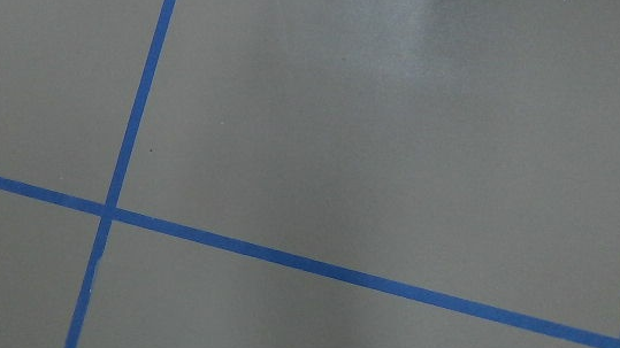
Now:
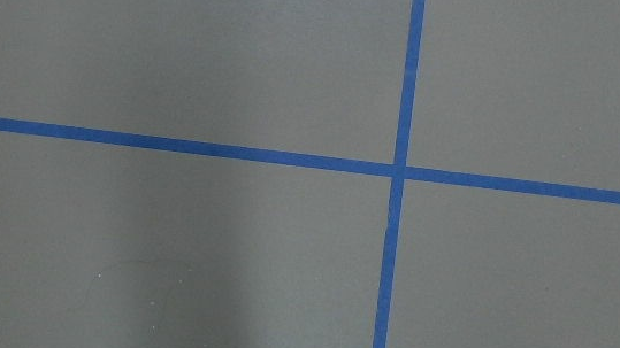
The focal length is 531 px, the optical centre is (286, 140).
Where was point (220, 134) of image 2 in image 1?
[429, 280]
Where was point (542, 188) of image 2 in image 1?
out of view
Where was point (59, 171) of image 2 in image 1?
[261, 295]
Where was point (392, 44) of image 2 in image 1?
out of view
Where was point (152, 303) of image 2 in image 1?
out of view
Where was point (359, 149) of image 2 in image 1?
[581, 317]
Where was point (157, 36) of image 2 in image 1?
[373, 169]
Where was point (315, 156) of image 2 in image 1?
[531, 318]
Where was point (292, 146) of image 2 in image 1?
[507, 303]
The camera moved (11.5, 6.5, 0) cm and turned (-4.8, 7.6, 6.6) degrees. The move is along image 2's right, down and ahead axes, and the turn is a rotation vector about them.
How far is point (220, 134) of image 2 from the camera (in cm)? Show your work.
Match in image 1: (429, 280)
Lens distortion: small
Corrected for the turn = (429, 280) rotated by (4.8, -7.6, -6.6) degrees = (366, 218)
Parallax in x = 366 − 220 = 146 px
Pixels from centre = 366 − 286 = 80 px
Depth = (focal length × move right − pixels from centre × move ahead) / parallax = (531 × 11.5 − 80 × 0) / 146 = (6106.5 − 0) / 146 = 6106.5 / 146 = 41.8 cm
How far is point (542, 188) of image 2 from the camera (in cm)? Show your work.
Match in image 1: out of view, so can't triangulate
Estimated depth ≈ 42.2 cm
